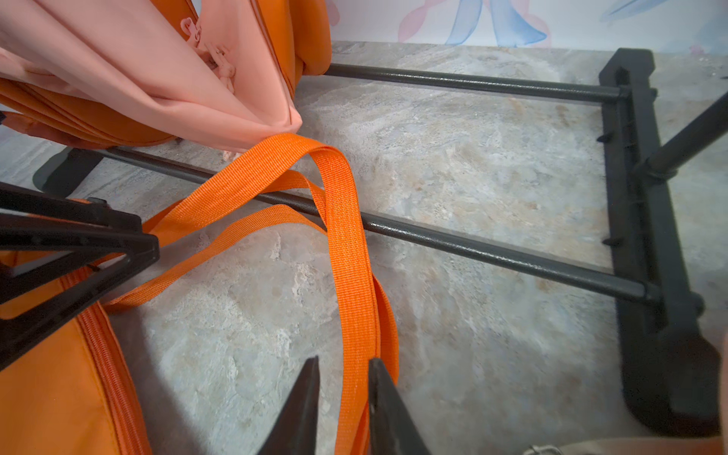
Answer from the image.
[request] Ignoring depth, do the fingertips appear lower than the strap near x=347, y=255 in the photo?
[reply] Yes.
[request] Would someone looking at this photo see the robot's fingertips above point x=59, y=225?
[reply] No.
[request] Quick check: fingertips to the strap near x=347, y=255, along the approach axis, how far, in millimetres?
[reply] 84 mm.
